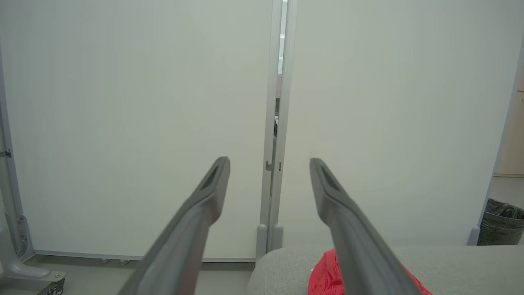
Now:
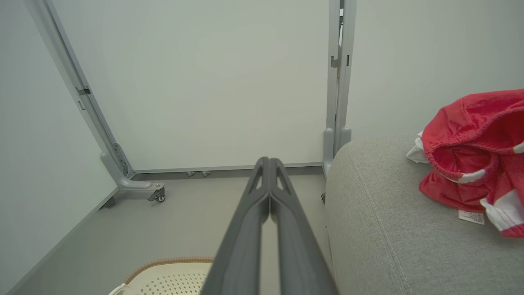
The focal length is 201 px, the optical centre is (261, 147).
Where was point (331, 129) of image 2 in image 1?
[265, 225]
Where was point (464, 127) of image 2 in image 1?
[335, 281]
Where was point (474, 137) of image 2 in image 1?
[341, 293]
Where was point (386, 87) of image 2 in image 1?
[312, 192]
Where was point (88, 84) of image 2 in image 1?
[11, 147]
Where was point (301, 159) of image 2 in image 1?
[233, 254]
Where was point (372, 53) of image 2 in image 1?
[300, 163]
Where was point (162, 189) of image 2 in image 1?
[61, 281]
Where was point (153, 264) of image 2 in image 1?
out of view
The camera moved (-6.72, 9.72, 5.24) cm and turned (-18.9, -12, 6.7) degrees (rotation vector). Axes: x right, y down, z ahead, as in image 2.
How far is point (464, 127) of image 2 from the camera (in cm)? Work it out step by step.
Match in image 1: (335, 281)
Lens distortion: too large to triangulate
Estimated depth ≈ 22.7 cm
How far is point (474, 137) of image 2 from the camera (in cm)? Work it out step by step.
Match in image 1: (341, 293)
Lens distortion: too large to triangulate
Estimated depth ≈ 21.3 cm
